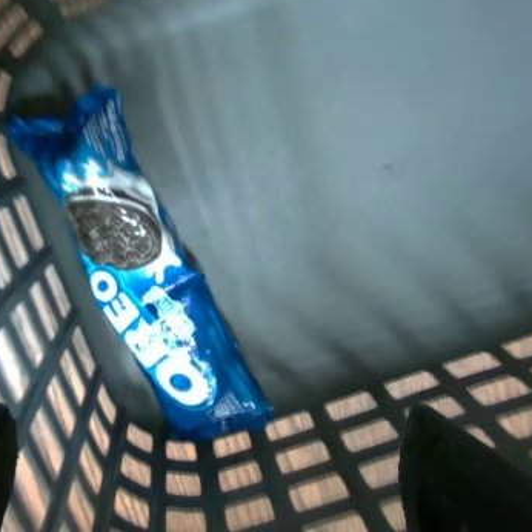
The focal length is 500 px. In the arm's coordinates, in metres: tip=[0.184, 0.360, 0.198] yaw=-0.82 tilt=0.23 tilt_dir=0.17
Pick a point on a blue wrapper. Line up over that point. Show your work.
Blue wrapper: pixel (149, 288)
Spot straight below the gripper: (162, 249)
Error right in the picture ≈ -0.005 m
Error up in the picture ≈ -0.019 m
Picture right, in the arm's axes = (cos(yaw), sin(yaw)) = (cos(-0.82), sin(-0.82)) = (0.682, -0.731)
Picture up, in the arm's axes = (-sin(yaw), cos(yaw)) = (0.731, 0.682)
Move = error right · picture right + error up · picture up = -0.005 · (0.682, -0.731) + (-0.019) · (0.731, 0.682) = (-0.017, -0.009) m
New position = tip + move = (0.184, 0.360) + (-0.017, -0.009) = (0.167, 0.351) m
Distance to move = √((-0.017)² + (-0.009)²) = 0.019 m
Already lined up (within 0.02 m)? 0.019 < 0.02, so yes
